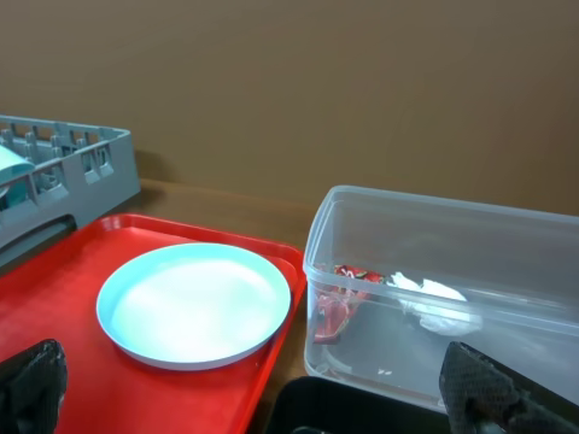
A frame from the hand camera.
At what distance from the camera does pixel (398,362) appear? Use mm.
295
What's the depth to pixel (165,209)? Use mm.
586
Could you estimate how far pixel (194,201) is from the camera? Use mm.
617
